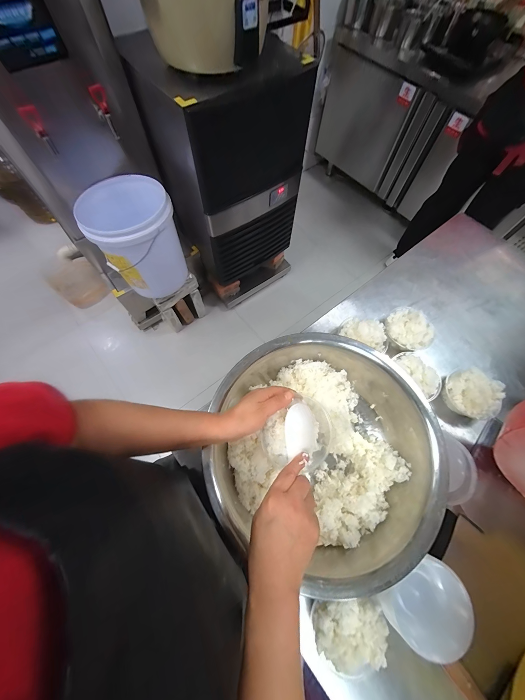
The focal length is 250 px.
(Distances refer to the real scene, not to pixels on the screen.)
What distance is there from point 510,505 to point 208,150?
1180 mm

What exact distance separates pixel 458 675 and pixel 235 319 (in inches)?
54.30

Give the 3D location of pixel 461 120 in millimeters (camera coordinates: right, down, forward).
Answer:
(948, -1091, 1195)

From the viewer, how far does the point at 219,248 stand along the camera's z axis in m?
1.11

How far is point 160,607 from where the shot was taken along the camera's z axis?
0.19m

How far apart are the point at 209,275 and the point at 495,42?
1.69 meters

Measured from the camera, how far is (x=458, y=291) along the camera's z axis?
685 mm

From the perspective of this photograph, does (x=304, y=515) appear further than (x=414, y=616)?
No

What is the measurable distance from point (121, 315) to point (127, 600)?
1.42 metres

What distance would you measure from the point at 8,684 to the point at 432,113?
1.96 m

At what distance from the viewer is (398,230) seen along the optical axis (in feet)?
6.38

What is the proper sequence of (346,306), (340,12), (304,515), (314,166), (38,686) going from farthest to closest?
(314,166), (340,12), (346,306), (304,515), (38,686)

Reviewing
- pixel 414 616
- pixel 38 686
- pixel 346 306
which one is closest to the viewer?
pixel 38 686

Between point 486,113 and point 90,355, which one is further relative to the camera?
point 90,355

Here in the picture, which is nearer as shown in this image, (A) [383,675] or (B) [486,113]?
(A) [383,675]

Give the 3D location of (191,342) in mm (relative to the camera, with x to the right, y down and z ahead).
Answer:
(-426, -44, 1504)

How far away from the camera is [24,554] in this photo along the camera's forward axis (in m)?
0.15

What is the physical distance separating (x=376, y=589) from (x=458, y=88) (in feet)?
6.91

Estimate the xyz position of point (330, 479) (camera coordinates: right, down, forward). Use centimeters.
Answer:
(12.9, 24.7, 48.0)

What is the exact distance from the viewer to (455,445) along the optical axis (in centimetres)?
48.8

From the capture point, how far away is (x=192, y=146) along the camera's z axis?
0.77m

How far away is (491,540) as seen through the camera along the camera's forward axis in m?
0.57

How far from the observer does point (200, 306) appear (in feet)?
4.54
